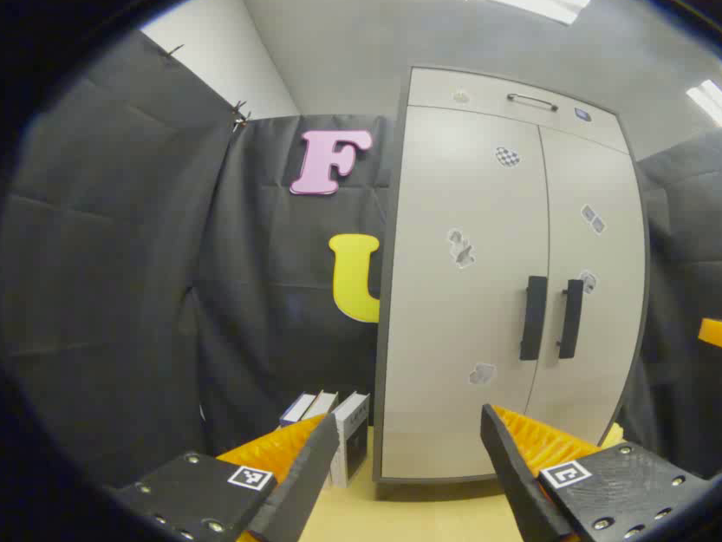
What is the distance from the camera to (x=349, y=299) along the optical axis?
36.92 inches

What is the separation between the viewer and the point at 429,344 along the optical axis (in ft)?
1.359

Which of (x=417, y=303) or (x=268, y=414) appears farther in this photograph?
(x=268, y=414)

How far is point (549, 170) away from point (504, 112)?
16.3 cm

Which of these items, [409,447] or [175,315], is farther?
[175,315]

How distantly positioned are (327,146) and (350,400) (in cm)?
102.9

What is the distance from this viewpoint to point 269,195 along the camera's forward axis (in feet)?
3.287

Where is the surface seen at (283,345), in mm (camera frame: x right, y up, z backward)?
(-285, -299, -942)

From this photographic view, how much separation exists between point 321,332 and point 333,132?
90.6cm

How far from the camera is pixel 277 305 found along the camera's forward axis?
954 mm

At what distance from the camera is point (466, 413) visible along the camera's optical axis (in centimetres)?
40.0

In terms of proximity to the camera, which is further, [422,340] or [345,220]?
[345,220]

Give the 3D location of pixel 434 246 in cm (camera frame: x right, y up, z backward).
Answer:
(11.4, 4.3, -41.8)

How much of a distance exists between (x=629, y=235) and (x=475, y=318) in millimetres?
404

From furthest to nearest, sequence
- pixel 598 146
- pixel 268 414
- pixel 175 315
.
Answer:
pixel 268 414
pixel 175 315
pixel 598 146

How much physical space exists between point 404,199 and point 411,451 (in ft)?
1.691

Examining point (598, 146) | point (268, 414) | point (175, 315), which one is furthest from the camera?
point (268, 414)

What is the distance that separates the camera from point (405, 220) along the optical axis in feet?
1.397

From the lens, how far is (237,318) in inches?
36.12

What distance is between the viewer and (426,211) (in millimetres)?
422

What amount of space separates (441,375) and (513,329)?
148mm

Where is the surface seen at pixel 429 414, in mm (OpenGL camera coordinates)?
(109, -284, -409)

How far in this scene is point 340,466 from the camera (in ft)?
1.611
